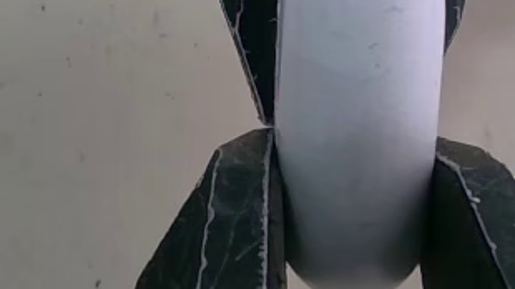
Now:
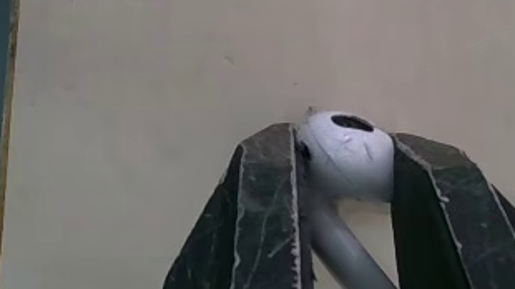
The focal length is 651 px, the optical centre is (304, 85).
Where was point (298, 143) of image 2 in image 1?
on the gripper
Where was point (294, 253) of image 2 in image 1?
on the gripper
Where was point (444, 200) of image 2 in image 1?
on the gripper
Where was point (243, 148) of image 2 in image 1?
on the gripper
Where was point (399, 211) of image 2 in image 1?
on the gripper
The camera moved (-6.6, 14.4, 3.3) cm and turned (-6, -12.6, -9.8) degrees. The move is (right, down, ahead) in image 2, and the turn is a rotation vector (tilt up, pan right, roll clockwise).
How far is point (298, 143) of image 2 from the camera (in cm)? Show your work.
Match in image 1: it moves with the camera, so can't triangulate
Estimated depth: about 9.7 cm
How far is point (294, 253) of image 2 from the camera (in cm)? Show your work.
Match in image 1: it moves with the camera, so can't triangulate
Estimated depth: about 6.7 cm
